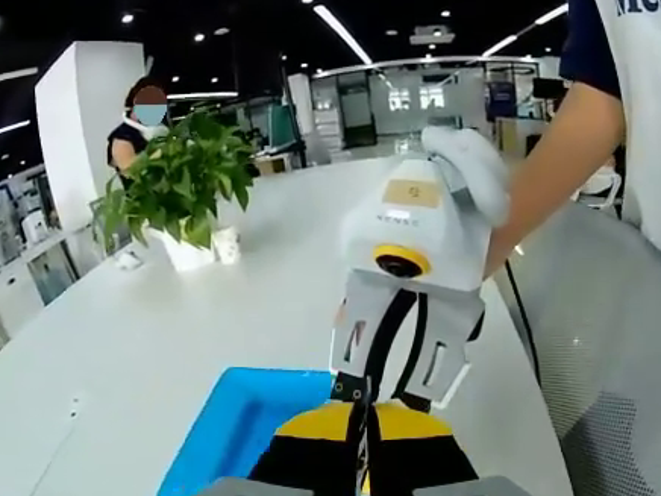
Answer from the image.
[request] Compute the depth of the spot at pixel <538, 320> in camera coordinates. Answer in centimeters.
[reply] Approximately 31.4 centimeters.
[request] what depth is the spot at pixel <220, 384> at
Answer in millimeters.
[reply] Approximately 280 millimeters.
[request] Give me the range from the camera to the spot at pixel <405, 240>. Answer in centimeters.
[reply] Approximately 13.2 centimeters.
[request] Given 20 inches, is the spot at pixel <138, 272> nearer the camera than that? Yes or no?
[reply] No.
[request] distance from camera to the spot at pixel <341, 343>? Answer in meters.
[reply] Approximately 0.187 meters.
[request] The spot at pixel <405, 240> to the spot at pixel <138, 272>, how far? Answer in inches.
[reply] Approximately 34.0 inches.
